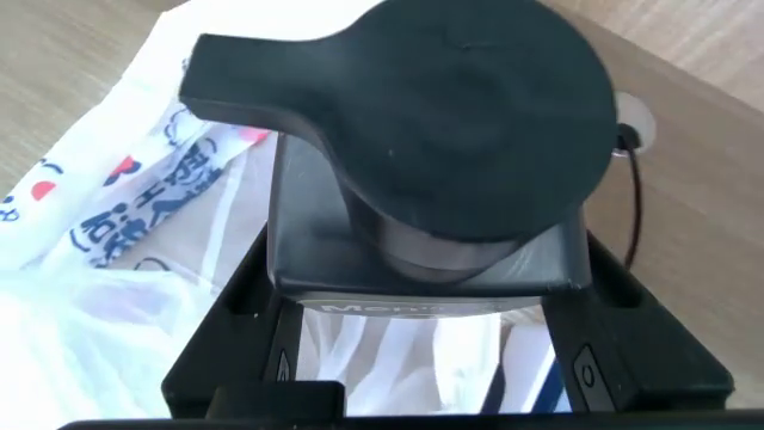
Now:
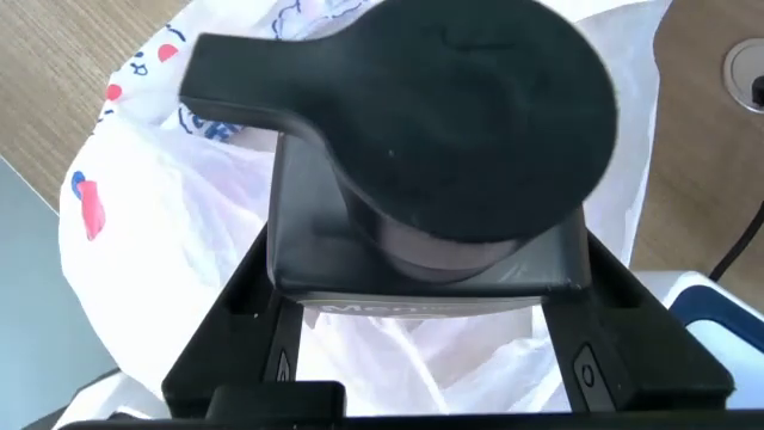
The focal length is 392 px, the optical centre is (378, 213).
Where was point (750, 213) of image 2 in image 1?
[633, 240]
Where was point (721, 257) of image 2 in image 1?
hidden
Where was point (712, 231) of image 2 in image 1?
hidden
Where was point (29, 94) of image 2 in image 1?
out of view
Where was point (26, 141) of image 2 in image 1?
out of view
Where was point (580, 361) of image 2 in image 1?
on the gripper
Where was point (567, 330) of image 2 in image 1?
on the gripper
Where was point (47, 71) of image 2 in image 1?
out of view
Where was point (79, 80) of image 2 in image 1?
out of view
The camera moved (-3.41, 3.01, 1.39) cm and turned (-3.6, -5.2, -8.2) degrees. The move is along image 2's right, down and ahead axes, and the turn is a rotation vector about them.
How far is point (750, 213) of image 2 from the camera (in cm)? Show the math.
In image 1: (633, 240)
Lens distortion: small
Without the rotation = (633, 240) rotated by (3.6, 5.2, 8.2) degrees = (680, 257)
Parallax in x = 680 - 750 = -70 px
Pixels from centre = 680 - 378 = 302 px
Depth = (focal length × move right - pixels from centre × move ahead) / parallax = (392 × (-3.41) - 302 × 1.39) / (-70) = (-1336.72 - 419.78) / (-70) = -1756.5 / (-70) = 25.1 cm
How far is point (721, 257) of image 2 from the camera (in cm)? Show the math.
In image 1: hidden, so can't triangulate
Estimated depth ≈ 23.9 cm
